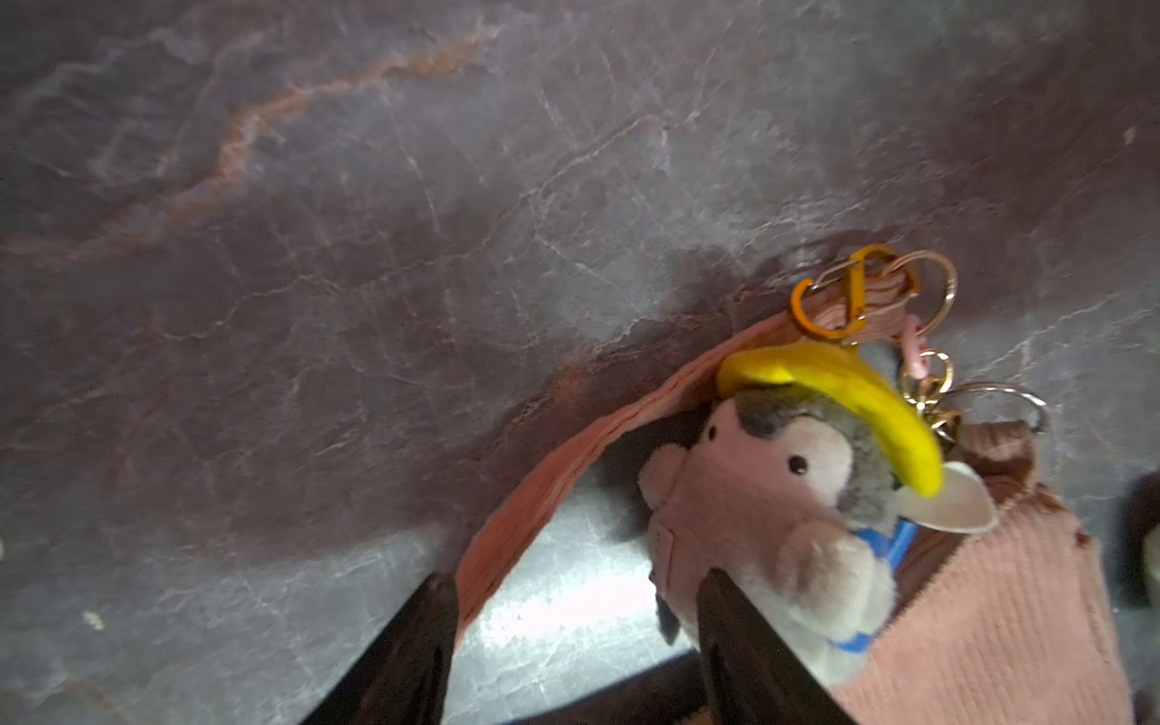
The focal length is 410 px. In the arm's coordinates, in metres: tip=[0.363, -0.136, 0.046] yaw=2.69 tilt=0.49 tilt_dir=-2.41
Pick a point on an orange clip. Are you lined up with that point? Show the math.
Orange clip: pixel (879, 250)
Spot straight below the gripper: (552, 522)
Offset right in the picture ≈ 0.124 m
Offset up in the picture ≈ 0.088 m
Picture right, in the arm's axes = (cos(yaw), sin(yaw)) = (cos(2.69), sin(2.69)) = (-0.900, 0.436)
Picture up, in the arm's axes = (-sin(yaw), cos(yaw)) = (-0.436, -0.900)
Move = offset right · picture right + offset up · picture up = 0.124 · (-0.900, 0.436) + 0.088 · (-0.436, -0.900) = (-0.150, -0.025) m
New position = tip + move = (0.363, -0.136) + (-0.150, -0.025) = (0.213, -0.161) m
Distance to move = √((-0.150)² + (-0.025)²) = 0.152 m
Lined up (within 0.02 m)? 0.152 ≥ 0.02, so no
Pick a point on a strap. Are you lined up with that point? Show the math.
Strap: pixel (574, 457)
Spot straight below the gripper: (552, 522)
Offset right in the picture ≈ 0.004 m
Offset up in the picture ≈ 0.023 m
Picture right, in the arm's axes = (cos(yaw), sin(yaw)) = (cos(2.69), sin(2.69)) = (-0.900, 0.436)
Picture up, in the arm's axes = (-sin(yaw), cos(yaw)) = (-0.436, -0.900)
Move = offset right · picture right + offset up · picture up = 0.004 · (-0.900, 0.436) + 0.023 · (-0.436, -0.900) = (-0.014, -0.019) m
New position = tip + move = (0.363, -0.136) + (-0.014, -0.019) = (0.349, -0.155) m
Distance to move = √((-0.014)² + (-0.019)²) = 0.024 m
Lined up (within 0.02 m)? 0.024 ≥ 0.02, so no
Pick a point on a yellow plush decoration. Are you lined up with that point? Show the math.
Yellow plush decoration: pixel (823, 366)
Spot straight below the gripper: (552, 522)
Offset right in the picture ≈ 0.064 m
Offset up in the picture ≈ 0.049 m
Picture right, in the arm's axes = (cos(yaw), sin(yaw)) = (cos(2.69), sin(2.69)) = (-0.900, 0.436)
Picture up, in the arm's axes = (-sin(yaw), cos(yaw)) = (-0.436, -0.900)
Move = offset right · picture right + offset up · picture up = 0.064 · (-0.900, 0.436) + 0.049 · (-0.436, -0.900) = (-0.079, -0.016) m
New position = tip + move = (0.363, -0.136) + (-0.079, -0.016) = (0.284, -0.152) m
Distance to move = √((-0.079)² + (-0.016)²) = 0.081 m
Lined up (within 0.02 m)? 0.081 ≥ 0.02, so no
